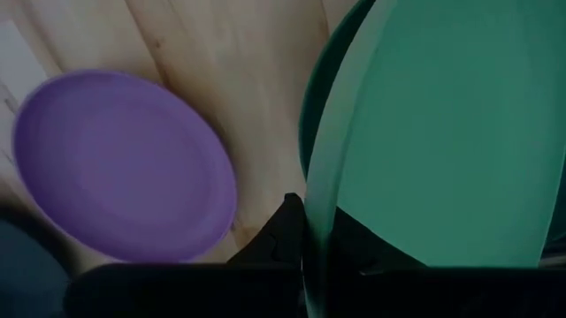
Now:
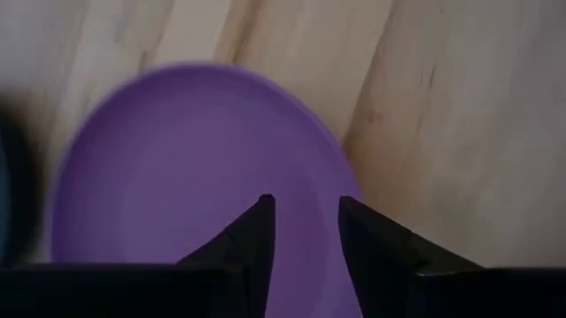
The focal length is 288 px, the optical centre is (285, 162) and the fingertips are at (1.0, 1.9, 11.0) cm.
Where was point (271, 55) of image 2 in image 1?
[75, 46]
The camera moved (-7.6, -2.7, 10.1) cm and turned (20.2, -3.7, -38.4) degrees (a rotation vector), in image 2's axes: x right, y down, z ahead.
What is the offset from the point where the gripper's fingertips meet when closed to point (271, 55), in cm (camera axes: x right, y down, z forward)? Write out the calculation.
In image 1: (75, 46)
Lens distortion: small
With the camera's turn undone = (75, 46) rotated by (-20.2, 3.7, 38.4) degrees = (193, 68)
Shift in x = 193 - 271 = -78 px
Pixels from centre = 193 - 285 = -92 px
Depth = (focal length × move right - pixels from centre × move ahead) / shift = (288 × (-7.6) - (-92) × 10.1) / (-78) = (-2188.8 - (-929.2)) / (-78) = -1259.6 / (-78) = 16.1 cm
Right of the camera = (x - centre x) × depth / focal length = (271 - 285) × 16.1 / 288 = -0.8 cm
Down from the camera = (y - centre y) × depth / focal length = (55 - 162) × 16.1 / 288 = -6.0 cm
Offset = (right, down, depth) - fingertips = (-0.8, -6.0, 16.1) - (1.0, 1.9, 11.0) = (-1.8, -7.9, 5.1) cm
If I closed now, would that point be between the fingertips? no
